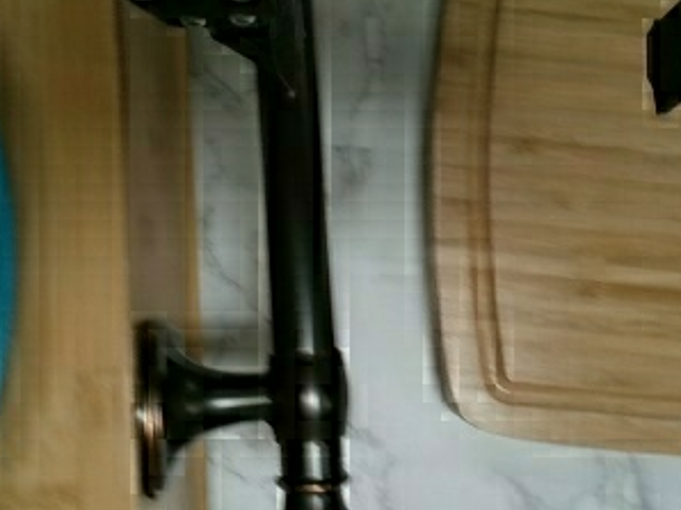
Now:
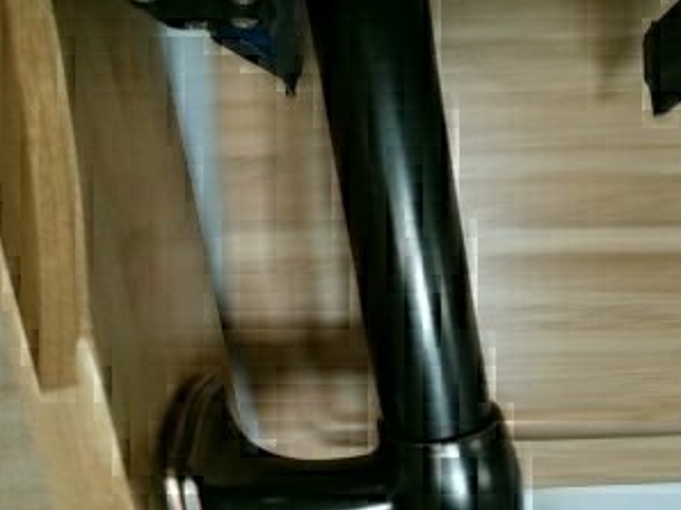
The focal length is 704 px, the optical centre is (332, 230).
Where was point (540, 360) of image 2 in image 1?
[646, 350]
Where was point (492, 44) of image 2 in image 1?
[624, 142]
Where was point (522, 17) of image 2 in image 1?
[643, 128]
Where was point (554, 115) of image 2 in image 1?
[660, 189]
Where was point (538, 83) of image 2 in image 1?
[651, 168]
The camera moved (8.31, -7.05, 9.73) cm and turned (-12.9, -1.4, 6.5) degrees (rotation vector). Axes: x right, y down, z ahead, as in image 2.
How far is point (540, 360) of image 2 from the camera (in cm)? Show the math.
In image 1: (646, 350)
Lens distortion: small
With the camera's turn undone = (646, 350) rotated by (12.9, 1.4, -6.5) degrees = (667, 154)
Disparity in y = 154 - 360 = -206 px
Pixels from centre = 154 - 230 = -76 px
Depth = (focal length * move down - pixels from centre * move ahead) / disparity = (704 * (-7.05) - (-76) * 9.73) / (-206) = (-4963.2 - (-739.48)) / (-206) = -4223.72 / (-206) = 20.5 cm
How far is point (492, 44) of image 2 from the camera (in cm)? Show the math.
In image 1: (624, 142)
Lens distortion: small
With the camera's turn undone = (624, 142) rotated by (12.9, 1.4, -6.5) degrees = (641, -65)
Disparity in x = 641 - 492 = 149 px
Pixels from centre = 641 - 332 = 309 px
Depth = (focal length * move right - pixels from centre * move ahead) / disparity = (704 * 8.31 - 309 * 9.73) / 149 = (5850.24 - 3006.57) / 149 = 2843.67 / 149 = 19.1 cm
